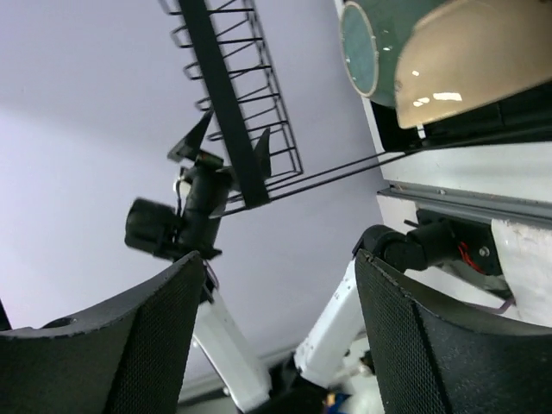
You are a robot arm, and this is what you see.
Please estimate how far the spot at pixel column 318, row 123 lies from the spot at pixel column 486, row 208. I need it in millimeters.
about 438mm

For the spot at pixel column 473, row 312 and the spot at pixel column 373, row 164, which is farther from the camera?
the spot at pixel column 373, row 164

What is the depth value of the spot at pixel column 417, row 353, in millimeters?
about 85mm

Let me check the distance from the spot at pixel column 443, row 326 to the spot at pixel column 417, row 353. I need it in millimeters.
about 16mm

